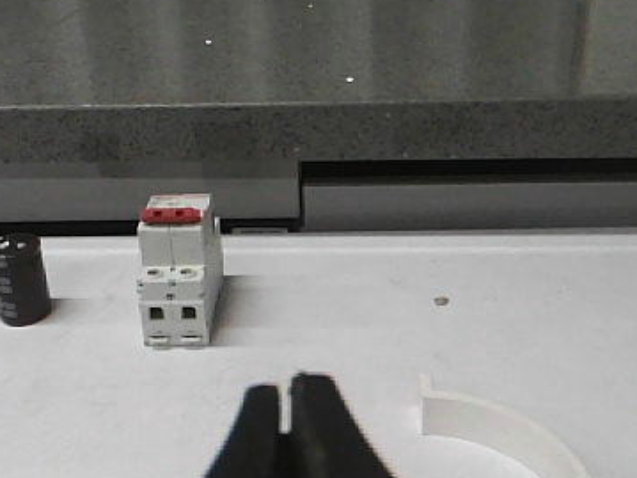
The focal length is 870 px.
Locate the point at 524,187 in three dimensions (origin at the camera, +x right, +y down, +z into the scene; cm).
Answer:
(13.4, -3.4, 57.8)

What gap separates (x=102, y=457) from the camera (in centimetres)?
39.6

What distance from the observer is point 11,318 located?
489 mm

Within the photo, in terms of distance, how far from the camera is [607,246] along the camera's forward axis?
56.4 cm

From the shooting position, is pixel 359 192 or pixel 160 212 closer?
pixel 160 212

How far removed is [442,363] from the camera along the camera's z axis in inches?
17.96

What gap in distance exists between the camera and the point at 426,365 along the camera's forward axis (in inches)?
17.91

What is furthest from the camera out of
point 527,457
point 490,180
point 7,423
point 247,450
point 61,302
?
point 490,180

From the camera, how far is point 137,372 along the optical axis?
1.487 feet

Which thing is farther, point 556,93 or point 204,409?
point 556,93

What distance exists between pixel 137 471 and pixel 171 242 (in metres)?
0.124

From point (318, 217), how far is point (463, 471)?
0.803 ft

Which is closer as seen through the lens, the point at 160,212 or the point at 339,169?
the point at 160,212

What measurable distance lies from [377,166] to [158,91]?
153mm

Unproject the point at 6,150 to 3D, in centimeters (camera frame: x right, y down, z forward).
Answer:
(-20.0, -5.7, 55.2)

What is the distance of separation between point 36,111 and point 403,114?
0.750ft

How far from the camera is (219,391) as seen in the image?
43.7 cm

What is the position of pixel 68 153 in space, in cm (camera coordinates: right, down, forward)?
(-16.0, -5.4, 55.1)

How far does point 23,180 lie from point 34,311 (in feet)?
0.415

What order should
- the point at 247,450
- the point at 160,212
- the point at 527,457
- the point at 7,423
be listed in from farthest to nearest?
the point at 160,212 → the point at 7,423 → the point at 527,457 → the point at 247,450

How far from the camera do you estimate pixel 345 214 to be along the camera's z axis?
1.938 feet

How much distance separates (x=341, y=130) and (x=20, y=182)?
22.2 cm

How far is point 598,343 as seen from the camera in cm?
46.9
